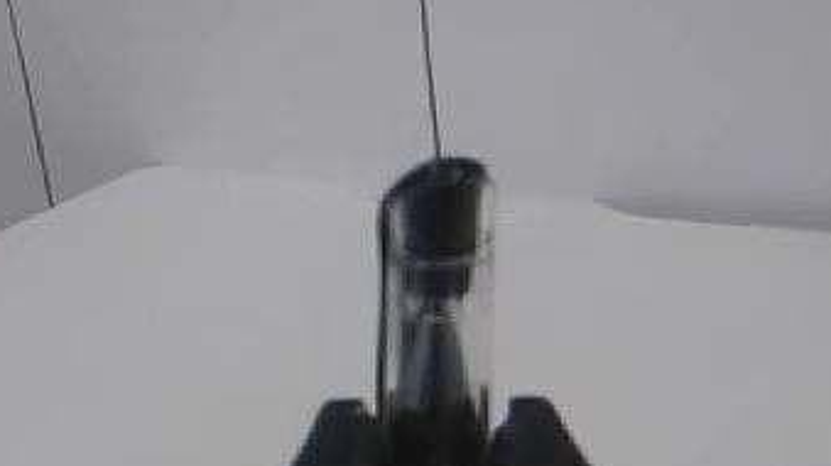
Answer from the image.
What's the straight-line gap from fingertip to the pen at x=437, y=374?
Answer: Around 0.015 meters.
